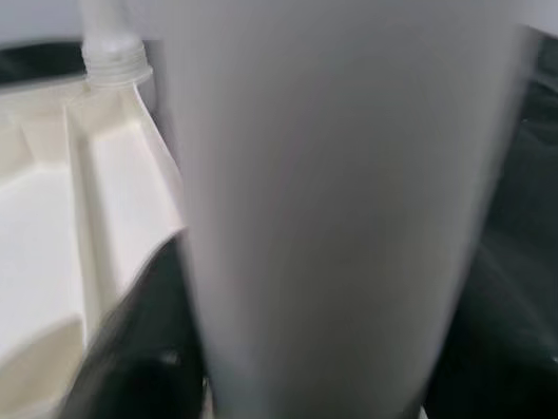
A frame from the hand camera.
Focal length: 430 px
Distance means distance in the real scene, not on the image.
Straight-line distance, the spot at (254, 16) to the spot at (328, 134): 0.7 in.
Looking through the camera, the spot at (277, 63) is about 2.0 in away.
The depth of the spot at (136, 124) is 12.7 in.
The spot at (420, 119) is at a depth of 2.1 in.
